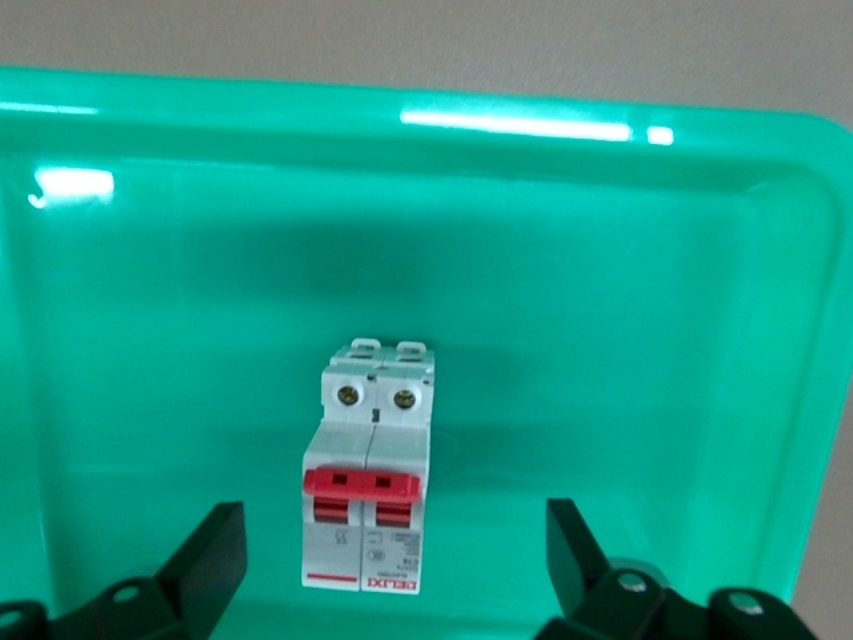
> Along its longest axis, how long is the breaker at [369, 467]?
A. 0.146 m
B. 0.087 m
B. 0.087 m
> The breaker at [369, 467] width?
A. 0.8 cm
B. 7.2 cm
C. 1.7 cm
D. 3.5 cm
D. 3.5 cm
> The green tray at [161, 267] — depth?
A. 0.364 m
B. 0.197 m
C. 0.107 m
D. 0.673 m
B. 0.197 m
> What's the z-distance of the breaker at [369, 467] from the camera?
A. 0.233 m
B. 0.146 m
B. 0.146 m
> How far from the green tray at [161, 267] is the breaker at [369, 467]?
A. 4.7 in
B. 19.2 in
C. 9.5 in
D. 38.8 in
A. 4.7 in
